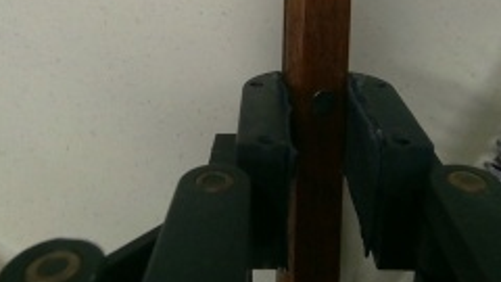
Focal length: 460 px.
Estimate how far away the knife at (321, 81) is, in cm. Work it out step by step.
Physical size ~ 1.3 cm
Endpoints: (281, 80), (346, 82)
Apparent size = sqrt((346 - 281)**2 + (82 - 80)**2) = 65 px
Distance from the camera = focal length * physical size / apparent size = 460 * 1.3 / 65 = 9.2 cm
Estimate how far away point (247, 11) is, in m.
0.124
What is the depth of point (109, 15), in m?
0.131
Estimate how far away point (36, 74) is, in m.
0.138
